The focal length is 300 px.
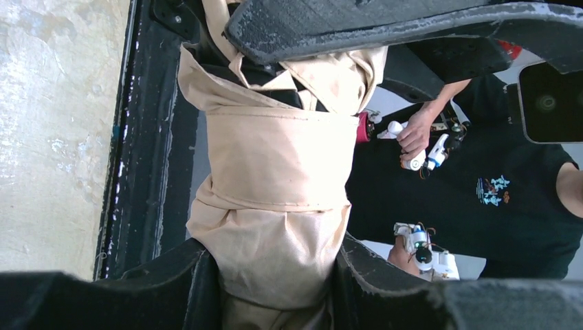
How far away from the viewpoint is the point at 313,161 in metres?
0.09

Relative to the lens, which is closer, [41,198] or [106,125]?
[41,198]

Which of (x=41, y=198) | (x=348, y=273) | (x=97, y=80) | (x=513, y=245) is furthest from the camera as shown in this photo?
(x=513, y=245)

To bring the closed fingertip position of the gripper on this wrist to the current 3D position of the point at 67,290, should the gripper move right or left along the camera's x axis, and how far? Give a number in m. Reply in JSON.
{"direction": "left", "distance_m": 0.019}

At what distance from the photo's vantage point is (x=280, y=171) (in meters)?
0.09

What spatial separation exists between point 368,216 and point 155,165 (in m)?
0.80

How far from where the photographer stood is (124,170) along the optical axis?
1.168ft

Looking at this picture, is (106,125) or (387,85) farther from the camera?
(106,125)

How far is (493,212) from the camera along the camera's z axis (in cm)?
90.8

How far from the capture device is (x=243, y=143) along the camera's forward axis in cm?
8.5

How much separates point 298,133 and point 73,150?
32.6cm

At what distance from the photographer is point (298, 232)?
0.09 m

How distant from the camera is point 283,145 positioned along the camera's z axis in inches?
3.29

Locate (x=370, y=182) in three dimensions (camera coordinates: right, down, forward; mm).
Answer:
(257, 56, 1011)

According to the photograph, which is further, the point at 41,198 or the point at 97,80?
the point at 97,80

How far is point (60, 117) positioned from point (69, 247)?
0.444 ft

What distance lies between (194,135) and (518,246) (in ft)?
3.21

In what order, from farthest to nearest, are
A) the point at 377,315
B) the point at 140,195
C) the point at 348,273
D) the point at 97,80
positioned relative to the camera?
1. the point at 140,195
2. the point at 97,80
3. the point at 348,273
4. the point at 377,315

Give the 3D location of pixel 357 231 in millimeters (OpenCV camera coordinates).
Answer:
(224, 236, 1073)

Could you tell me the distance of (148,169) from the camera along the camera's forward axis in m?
0.39

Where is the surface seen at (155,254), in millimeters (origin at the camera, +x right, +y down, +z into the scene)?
(-184, 117, 388)

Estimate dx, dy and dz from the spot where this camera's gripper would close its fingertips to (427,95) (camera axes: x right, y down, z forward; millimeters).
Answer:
(75, -61, 3)

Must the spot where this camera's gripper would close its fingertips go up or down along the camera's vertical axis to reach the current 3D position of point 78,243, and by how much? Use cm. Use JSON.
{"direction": "down", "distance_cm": 5.8}

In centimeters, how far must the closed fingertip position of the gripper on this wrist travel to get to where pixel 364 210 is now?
93.2

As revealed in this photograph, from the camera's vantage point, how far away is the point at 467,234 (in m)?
0.94

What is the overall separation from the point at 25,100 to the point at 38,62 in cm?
3.9

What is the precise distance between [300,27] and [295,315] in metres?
0.08
